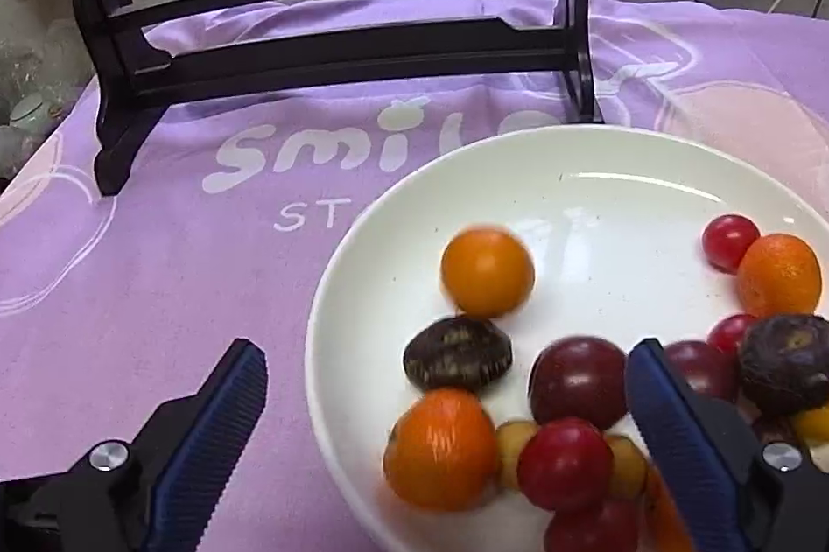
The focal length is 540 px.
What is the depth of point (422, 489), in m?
0.152
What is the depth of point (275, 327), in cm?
24.7
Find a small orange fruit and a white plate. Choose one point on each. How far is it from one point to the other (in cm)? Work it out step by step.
Small orange fruit: pixel (488, 273), depth: about 20.6 cm
White plate: pixel (610, 210), depth: about 27.7 cm
Difference across the image: about 7.5 cm
Depth difference = 27.7 - 20.6 = 7.1 cm
Total distance = sqrt(difference across the image^2 + depth difference^2) = sqrt(7.5^2 + 7.1^2) = 10.3 cm
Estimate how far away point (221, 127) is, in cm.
38.0
